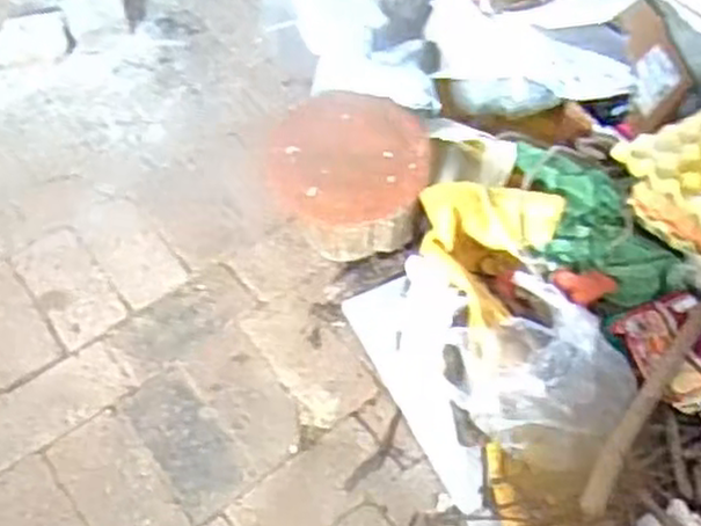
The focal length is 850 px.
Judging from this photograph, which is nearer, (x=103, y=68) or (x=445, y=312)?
(x=445, y=312)

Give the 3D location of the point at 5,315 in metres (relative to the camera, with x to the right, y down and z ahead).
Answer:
(-0.546, 0.083, 1.348)

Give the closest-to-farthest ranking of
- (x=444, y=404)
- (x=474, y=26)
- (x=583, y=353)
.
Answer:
(x=583, y=353), (x=444, y=404), (x=474, y=26)

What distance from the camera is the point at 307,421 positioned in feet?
4.05

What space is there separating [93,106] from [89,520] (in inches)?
31.65

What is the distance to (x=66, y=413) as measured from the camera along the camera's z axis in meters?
1.25

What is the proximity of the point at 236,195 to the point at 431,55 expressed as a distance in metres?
0.43

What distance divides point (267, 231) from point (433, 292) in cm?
32.9

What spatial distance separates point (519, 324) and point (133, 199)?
0.70 metres

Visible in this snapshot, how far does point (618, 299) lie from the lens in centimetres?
127.0

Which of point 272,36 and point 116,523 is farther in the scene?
point 272,36

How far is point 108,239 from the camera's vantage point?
1.43 m

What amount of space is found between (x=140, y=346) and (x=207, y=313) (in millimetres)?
116

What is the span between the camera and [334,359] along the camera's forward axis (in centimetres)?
128.9

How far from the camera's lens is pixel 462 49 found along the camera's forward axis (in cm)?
150.4

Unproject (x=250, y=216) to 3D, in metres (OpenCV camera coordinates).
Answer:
(-0.171, -0.080, 1.458)

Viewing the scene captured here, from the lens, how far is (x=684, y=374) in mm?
1202

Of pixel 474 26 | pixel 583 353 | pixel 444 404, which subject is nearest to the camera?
pixel 583 353

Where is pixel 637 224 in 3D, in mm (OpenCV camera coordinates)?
(439, -59, 1292)

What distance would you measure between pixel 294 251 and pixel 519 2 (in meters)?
0.62

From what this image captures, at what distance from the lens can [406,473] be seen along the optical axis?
1194 mm

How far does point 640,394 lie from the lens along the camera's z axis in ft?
3.84

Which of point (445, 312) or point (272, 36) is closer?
point (445, 312)
